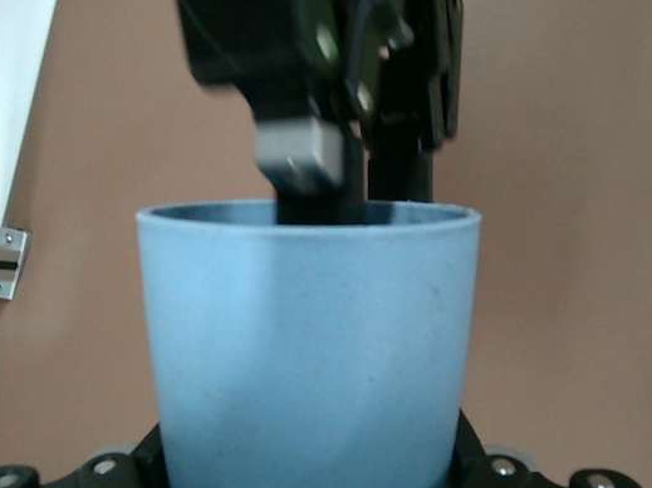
Please tell me the depth of point (216,466) as seen from the camera.
From the viewpoint of this photo, point (216,466) is 11.3 cm away.
What distance separates point (441,129) from the camera?
By my estimate, point (441,129) is 21.5 cm from the camera.
Going by depth from the camera, is point (256,113) the nearer one relative to point (275,256)?
No.
Find the distance between point (294,218) and the camera.
From the lens, point (294,218) is about 14.8 cm away.
